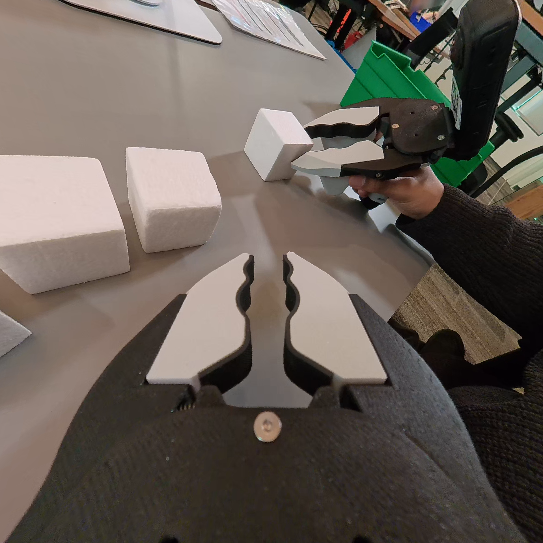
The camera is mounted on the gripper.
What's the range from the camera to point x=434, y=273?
The camera is 186.7 cm from point x=434, y=273.
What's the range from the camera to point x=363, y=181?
The camera is 24.8 cm from point x=363, y=181.
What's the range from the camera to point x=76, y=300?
The camera is 13.5 cm from point x=76, y=300.
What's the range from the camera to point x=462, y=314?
The camera is 174.8 cm from point x=462, y=314.
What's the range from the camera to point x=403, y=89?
The camera is 39.3 cm from point x=403, y=89.
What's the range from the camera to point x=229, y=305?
The camera is 8.8 cm from point x=229, y=305.
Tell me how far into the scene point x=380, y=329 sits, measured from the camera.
The camera is 7.8 cm from point x=380, y=329.
